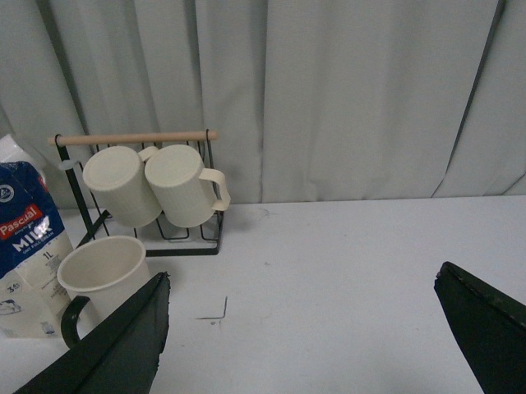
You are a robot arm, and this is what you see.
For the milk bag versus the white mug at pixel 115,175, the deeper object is the white mug.
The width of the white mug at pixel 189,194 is 0.08 m.
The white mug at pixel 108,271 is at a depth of 0.42 m.
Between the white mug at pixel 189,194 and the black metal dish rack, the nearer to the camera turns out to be the white mug.
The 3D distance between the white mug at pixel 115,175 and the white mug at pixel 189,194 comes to 0.10 m.
